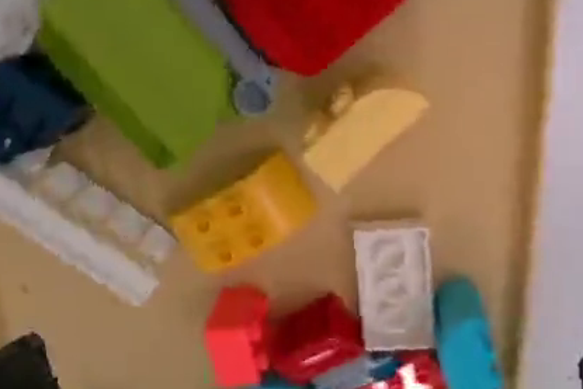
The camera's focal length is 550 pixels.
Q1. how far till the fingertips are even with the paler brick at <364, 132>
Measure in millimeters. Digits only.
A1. 113

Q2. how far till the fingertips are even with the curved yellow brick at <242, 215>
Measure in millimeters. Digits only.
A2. 126

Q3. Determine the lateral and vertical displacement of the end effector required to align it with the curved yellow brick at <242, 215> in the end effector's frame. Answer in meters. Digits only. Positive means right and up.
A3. -0.032, -0.047

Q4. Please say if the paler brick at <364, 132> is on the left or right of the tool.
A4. right

